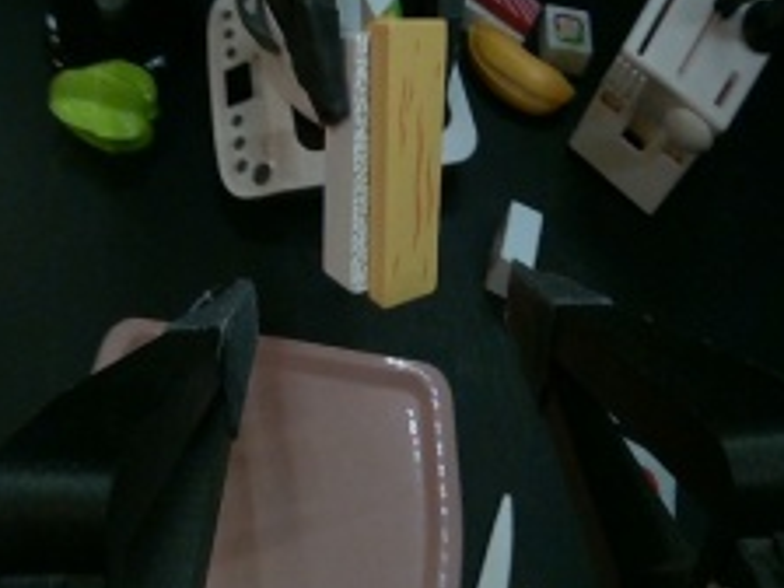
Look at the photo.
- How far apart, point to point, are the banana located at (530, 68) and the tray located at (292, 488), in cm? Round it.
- ~30 cm
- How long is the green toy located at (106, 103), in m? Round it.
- 0.07 m or so.
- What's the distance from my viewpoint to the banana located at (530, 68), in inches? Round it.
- About 18 in from the camera.
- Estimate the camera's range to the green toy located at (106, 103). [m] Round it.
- It's 0.39 m away.
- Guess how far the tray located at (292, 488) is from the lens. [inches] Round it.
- Around 13 in.
